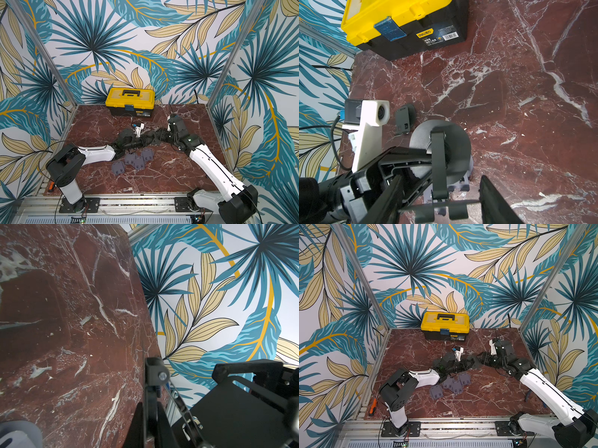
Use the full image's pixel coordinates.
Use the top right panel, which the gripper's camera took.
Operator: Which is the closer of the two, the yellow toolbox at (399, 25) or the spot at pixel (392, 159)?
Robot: the spot at pixel (392, 159)
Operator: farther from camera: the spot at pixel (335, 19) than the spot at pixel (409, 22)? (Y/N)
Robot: Y
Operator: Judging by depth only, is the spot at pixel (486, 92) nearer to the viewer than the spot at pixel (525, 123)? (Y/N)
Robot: N
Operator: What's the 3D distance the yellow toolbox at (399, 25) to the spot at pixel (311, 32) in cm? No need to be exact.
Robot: 59 centimeters
